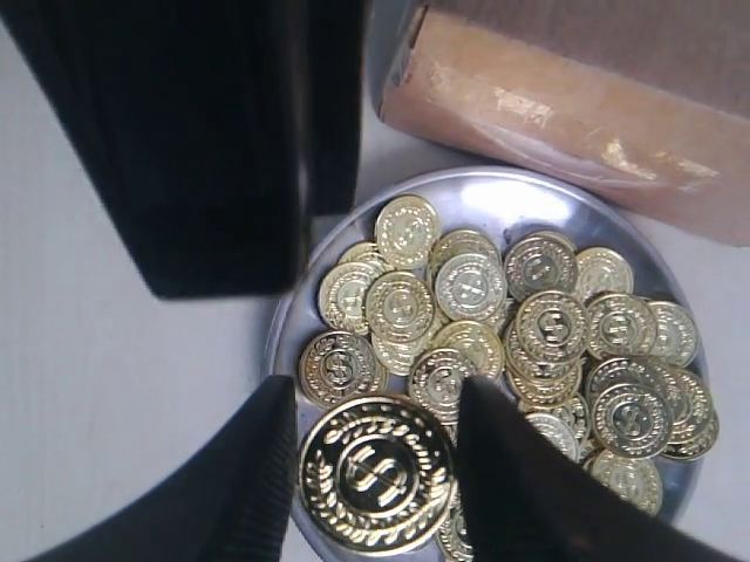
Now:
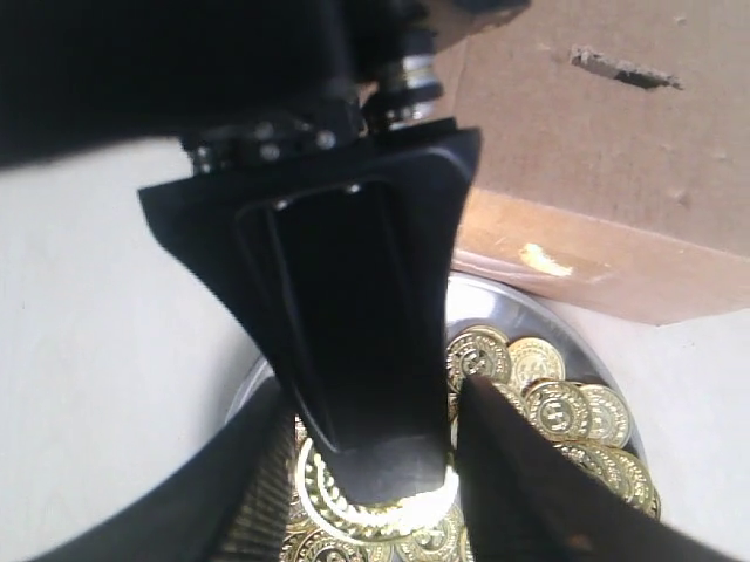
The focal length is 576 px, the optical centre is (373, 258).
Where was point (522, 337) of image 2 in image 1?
[592, 247]
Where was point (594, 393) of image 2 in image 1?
[663, 310]
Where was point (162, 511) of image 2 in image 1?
on the gripper
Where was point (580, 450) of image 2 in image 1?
[641, 365]
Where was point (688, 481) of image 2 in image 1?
[748, 408]
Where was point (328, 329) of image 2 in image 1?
moved
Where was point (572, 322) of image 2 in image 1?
[649, 236]
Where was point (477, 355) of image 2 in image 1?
[542, 261]
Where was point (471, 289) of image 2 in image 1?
[544, 191]
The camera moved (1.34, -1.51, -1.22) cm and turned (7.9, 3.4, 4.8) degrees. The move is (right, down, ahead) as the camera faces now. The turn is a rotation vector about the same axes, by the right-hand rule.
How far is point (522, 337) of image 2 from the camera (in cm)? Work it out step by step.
Same point in image 1: (592, 247)
Lens distortion: small
With the camera's turn undone = (592, 247) rotated by (-7.9, -3.4, -4.8) degrees = (556, 309)
Disparity in x = 556 - 522 = 34 px
Pixels from centre = 556 - 373 = 183 px
Depth = (focal length * move right - pixels from centre * move ahead) / disparity = (576 * 1.34 - 183 * (-1.22)) / 34 = (771.84 - (-223.26)) / 34 = 995.1 / 34 = 29.3 cm
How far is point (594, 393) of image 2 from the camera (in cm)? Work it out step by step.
Same point in image 1: (663, 310)
Lens distortion: small
With the camera's turn undone = (663, 310) rotated by (-7.9, -3.4, -4.8) degrees = (633, 366)
Disparity in x = 633 - 594 = 39 px
Pixels from centre = 633 - 373 = 260 px
Depth = (focal length * move right - pixels from centre * move ahead) / disparity = (576 * 1.34 - 260 * (-1.22)) / 39 = (771.84 - (-317.2)) / 39 = 1089.04 / 39 = 27.9 cm
